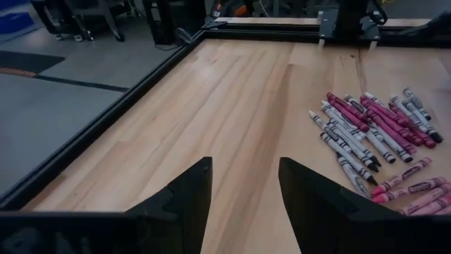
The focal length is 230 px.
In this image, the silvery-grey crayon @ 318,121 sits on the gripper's right.
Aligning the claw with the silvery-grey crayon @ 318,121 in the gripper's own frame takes 12.3cm to the right and 4.7cm down.
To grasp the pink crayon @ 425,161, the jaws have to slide right.
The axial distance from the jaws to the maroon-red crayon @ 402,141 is 16.7cm.
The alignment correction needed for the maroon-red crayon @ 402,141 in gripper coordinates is 21.0cm to the right and 5.7cm down.
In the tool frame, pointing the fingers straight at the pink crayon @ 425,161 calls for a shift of 22.0cm to the right and 7.0cm down.
